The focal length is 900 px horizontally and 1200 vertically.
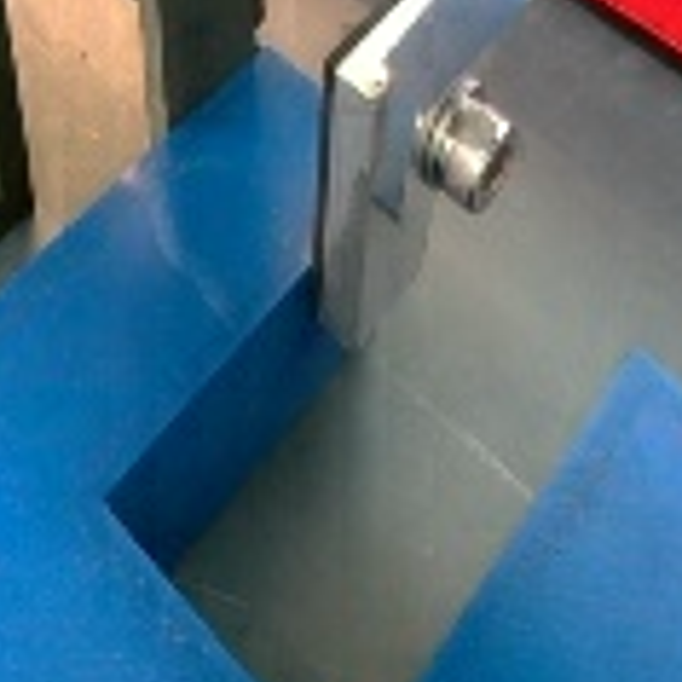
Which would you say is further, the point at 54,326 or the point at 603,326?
the point at 603,326

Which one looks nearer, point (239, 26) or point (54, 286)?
point (54, 286)

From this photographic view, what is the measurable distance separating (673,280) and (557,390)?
34 millimetres

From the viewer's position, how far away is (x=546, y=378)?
6.64 inches

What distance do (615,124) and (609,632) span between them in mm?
111

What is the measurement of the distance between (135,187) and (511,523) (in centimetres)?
7.4

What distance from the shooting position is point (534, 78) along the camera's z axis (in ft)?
0.678

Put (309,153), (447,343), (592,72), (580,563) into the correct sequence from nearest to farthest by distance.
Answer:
1. (580,563)
2. (309,153)
3. (447,343)
4. (592,72)

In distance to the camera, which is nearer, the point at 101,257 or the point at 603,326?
the point at 101,257

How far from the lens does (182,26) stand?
0.458 ft

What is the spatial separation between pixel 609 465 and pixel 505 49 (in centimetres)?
10.5

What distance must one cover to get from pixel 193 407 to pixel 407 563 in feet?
0.143

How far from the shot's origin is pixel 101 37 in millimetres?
197

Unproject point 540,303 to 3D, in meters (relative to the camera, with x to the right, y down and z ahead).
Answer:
(0.037, -0.005, 0.177)

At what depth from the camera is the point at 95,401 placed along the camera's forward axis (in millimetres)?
121

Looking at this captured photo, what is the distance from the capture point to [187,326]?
5.07 inches

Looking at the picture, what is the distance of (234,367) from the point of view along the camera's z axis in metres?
0.129

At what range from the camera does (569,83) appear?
207 millimetres

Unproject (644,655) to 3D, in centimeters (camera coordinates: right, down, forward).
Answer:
(3.6, 2.9, 11.2)

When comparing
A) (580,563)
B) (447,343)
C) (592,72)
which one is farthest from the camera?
(592,72)

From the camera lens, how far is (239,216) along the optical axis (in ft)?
0.461

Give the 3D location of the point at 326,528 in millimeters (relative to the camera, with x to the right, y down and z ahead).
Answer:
(-3, 23, 148)
